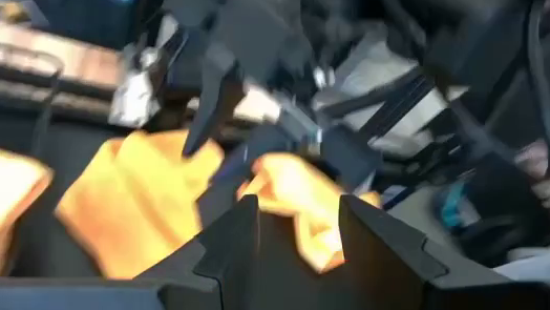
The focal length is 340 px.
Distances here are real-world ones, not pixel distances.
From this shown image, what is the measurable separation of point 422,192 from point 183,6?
77.6 cm

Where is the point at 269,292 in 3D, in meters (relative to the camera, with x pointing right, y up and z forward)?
(-0.009, -0.196, 0.488)

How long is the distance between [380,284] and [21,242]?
450mm

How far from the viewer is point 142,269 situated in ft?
1.341

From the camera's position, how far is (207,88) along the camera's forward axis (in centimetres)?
24.0

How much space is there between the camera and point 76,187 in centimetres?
42.5

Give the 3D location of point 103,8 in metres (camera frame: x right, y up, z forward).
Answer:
(-0.740, 0.629, 1.431)

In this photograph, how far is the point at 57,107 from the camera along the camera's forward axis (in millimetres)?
490

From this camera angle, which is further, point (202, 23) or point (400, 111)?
point (400, 111)

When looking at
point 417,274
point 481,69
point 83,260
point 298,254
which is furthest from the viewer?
point 298,254

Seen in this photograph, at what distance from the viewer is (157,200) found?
0.455m

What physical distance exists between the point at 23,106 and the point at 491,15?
1.823 feet

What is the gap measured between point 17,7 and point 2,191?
5.302 feet

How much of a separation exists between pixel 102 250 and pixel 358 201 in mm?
395

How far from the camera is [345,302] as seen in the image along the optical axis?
536 millimetres

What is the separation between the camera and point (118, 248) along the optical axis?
0.411m

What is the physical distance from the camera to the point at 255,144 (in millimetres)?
236

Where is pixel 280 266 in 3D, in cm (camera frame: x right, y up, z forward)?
(0.8, -17.0, 52.2)

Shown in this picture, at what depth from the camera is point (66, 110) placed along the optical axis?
1.619 feet

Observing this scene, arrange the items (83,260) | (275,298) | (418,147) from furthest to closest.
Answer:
(418,147), (275,298), (83,260)

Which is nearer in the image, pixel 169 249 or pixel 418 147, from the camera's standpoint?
pixel 169 249

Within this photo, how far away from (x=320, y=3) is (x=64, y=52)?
0.524m

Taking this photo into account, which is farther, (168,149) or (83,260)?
(168,149)
